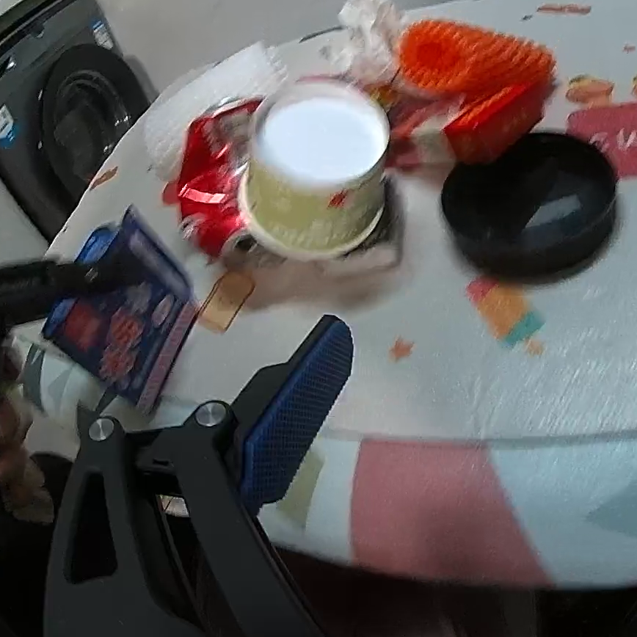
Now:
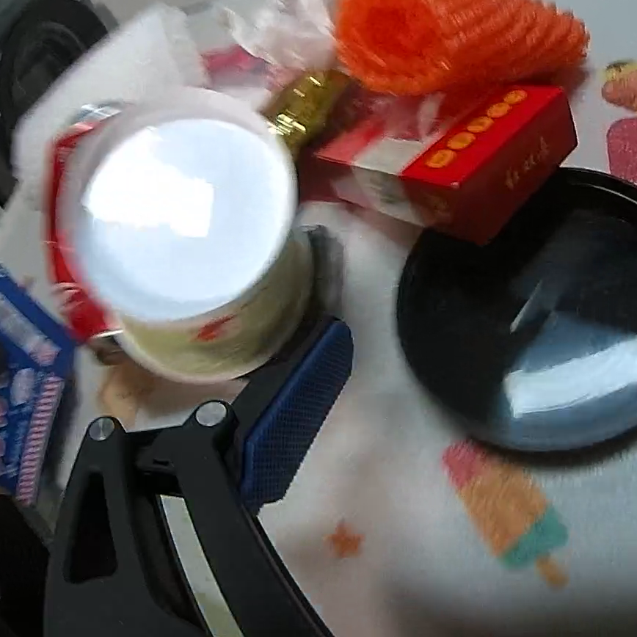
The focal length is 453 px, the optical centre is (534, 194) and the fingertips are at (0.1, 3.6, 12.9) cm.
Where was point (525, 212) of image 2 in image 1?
[513, 149]
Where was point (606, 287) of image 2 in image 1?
[561, 187]
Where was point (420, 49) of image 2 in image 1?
[451, 65]
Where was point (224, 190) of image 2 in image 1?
[347, 130]
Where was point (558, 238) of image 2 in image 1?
[535, 172]
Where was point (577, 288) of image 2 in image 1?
[546, 193]
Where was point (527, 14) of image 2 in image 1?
[513, 45]
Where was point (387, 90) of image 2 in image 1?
[430, 92]
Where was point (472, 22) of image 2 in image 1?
[480, 49]
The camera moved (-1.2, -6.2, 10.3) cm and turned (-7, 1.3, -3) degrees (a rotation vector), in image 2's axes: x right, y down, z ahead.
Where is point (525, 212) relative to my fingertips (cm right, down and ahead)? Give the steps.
Same point in image 1: (513, 149)
Lens distortion: small
Corrected for the turn = (513, 149) rotated by (7, -1.3, 3) degrees = (506, 91)
Parallax in y = 91 - 212 = -121 px
Pixels from centre = 91 - 194 = -103 px
Depth = (focal length × move down - pixels from centre × move ahead) / parallax = (453 × (-6.2) - (-103) × 10.3) / (-121) = (-2808.6 - (-1060.9)) / (-121) = -1747.7 / (-121) = 14.4 cm
Right of the camera = (x - centre x) × depth / focal length = (525 - 534) × 14.4 / 453 = -0.3 cm
Down from the camera = (y - centre y) × depth / focal length = (212 - 194) × 14.4 / 453 = 0.6 cm
Offset = (right, down, depth) - fingertips = (-0.3, 0.6, 14.4) - (0.1, 3.6, 12.9) = (-0.4, -3.0, 1.5) cm
Between the fingers? no
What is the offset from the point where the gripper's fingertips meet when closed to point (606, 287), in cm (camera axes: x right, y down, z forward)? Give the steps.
Same point in image 1: (561, 187)
Lens distortion: small
Corrected for the turn = (561, 187) rotated by (7, -1.3, 3) degrees = (553, 132)
Parallax in y = 132 - 287 = -155 px
Pixels from centre = 132 - 194 = -62 px
Depth = (focal length × move down - pixels from centre × move ahead) / parallax = (453 × (-6.2) - (-62) × 10.3) / (-155) = (-2808.6 - (-638.6)) / (-155) = -2170 / (-155) = 14.0 cm
Right of the camera = (x - centre x) × depth / focal length = (606 - 534) × 14.0 / 453 = 2.2 cm
Down from the camera = (y - centre y) × depth / focal length = (287 - 194) × 14.0 / 453 = 2.9 cm
Offset = (right, down, depth) - fingertips = (2.2, 2.9, 14.0) - (0.1, 3.6, 12.9) = (2.1, -0.7, 1.1) cm
Between the fingers? maybe
